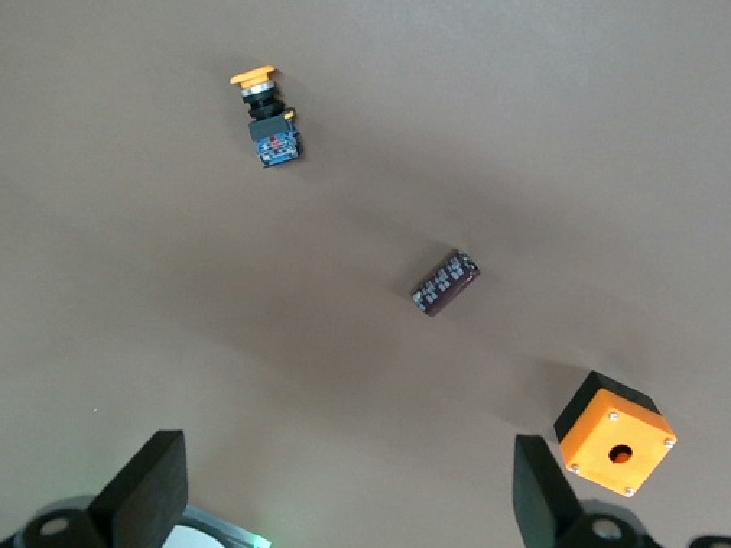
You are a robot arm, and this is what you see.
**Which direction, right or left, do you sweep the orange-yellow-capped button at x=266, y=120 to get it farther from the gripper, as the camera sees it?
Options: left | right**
left

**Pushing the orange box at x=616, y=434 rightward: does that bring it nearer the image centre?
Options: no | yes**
no

